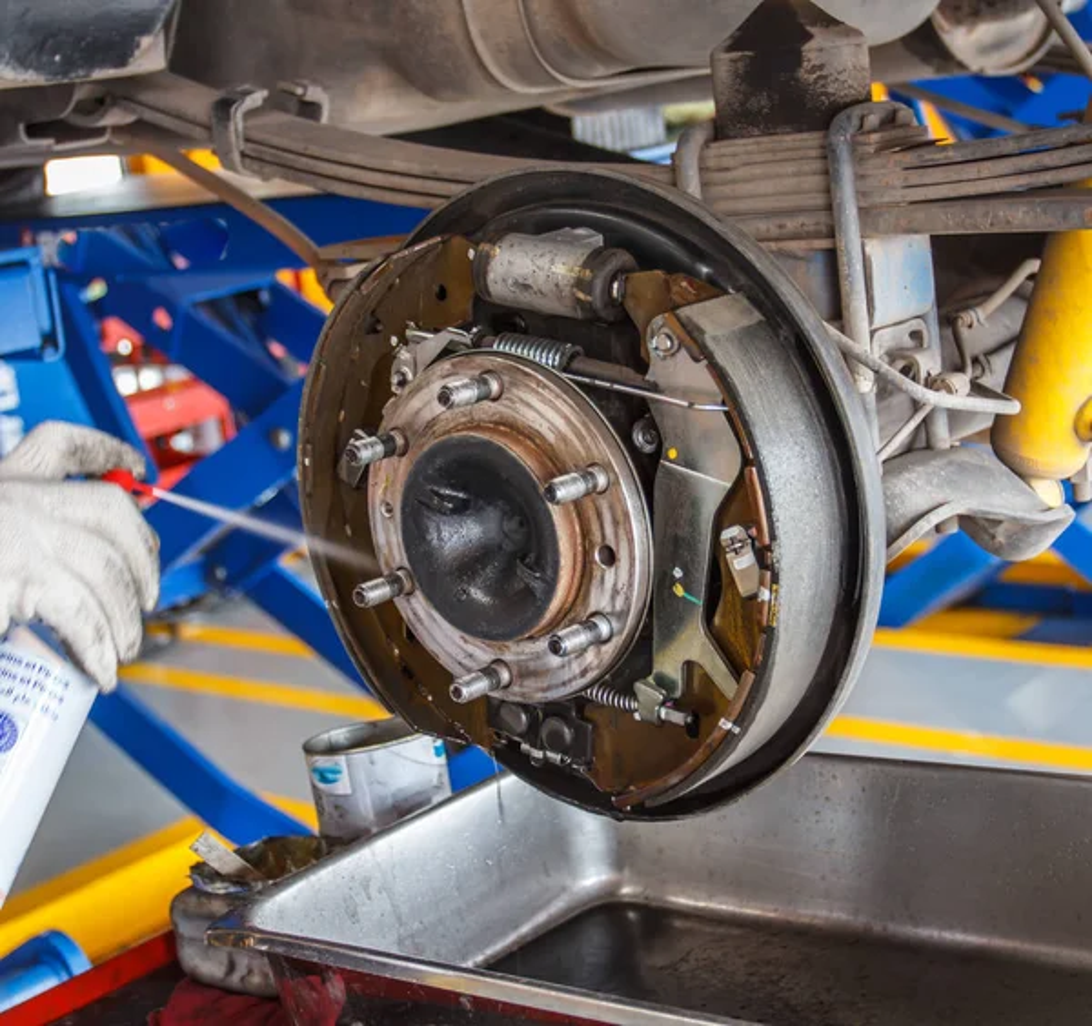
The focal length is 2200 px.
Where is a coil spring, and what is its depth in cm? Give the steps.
Location: (537, 350)
Edges: (494, 339), (579, 355)
Span in pixels = √((579 − 494)² + (355 − 339)²) = 86 px
Actual span ≈ 4.3 cm
Depth = focal length × actual span ÷ span in pixels = 2200 × 4.3 ÷ 86 = 110.0 cm
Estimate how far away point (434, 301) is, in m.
1.15
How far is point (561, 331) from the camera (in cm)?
111.2
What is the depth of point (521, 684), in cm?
112.6
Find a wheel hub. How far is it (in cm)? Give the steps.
Location: (510, 526)
Edges: (448, 359), (572, 694)
Span in pixels = √((572 − 448)² + (694 − 359)²) = 357 px
Actual span ≈ 17.8 cm
Depth = focal length × actual span ÷ span in pixels = 2200 × 17.8 ÷ 357 = 109.7 cm
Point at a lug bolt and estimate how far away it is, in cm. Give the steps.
Location: (576, 484)
Edges: (543, 495), (606, 475)
Span in pixels = √((606 − 543)² + (495 − 475)²) = 66 px
Actual span ≈ 3.2 cm
Depth = focal length × actual span ÷ span in pixels = 2200 × 3.2 ÷ 66 = 106.7 cm
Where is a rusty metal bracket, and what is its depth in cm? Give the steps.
Location: (233, 124)
Edges: (224, 168), (242, 86)
Span in pixels = √((242 − 224)² + (168 − 86)²) = 84 px
Actual span ≈ 5.5 cm
Depth = focal length × actual span ÷ span in pixels = 2200 × 5.5 ÷ 84 = 144.0 cm
